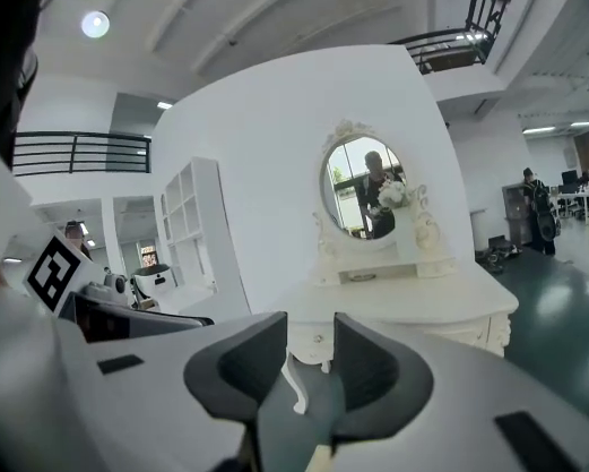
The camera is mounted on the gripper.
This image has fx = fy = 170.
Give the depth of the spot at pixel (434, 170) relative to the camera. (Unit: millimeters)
606
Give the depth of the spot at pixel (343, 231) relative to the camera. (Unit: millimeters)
911
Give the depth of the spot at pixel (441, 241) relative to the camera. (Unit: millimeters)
630
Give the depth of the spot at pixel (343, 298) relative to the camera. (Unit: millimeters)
699
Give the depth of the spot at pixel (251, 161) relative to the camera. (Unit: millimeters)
1193
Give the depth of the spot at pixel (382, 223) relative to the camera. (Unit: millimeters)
792
